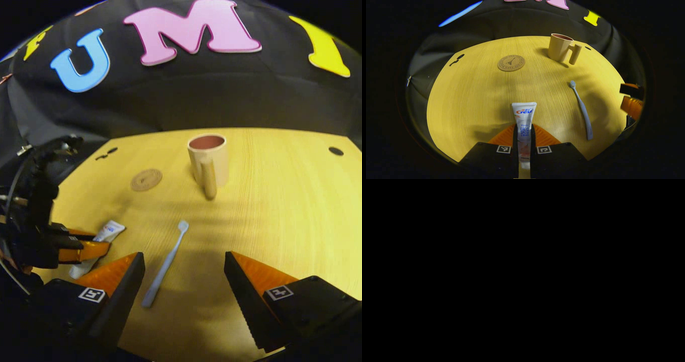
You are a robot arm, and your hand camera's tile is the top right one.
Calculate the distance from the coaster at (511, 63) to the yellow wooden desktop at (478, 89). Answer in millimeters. Approximately 132mm
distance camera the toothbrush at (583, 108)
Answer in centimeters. Approximately 15.1cm
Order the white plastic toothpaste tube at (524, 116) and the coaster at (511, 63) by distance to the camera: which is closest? The white plastic toothpaste tube
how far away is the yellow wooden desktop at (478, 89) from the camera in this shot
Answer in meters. Approximately 0.186m
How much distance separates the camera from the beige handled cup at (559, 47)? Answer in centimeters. Approximately 18.8cm
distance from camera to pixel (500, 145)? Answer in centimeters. Approximately 6.8cm
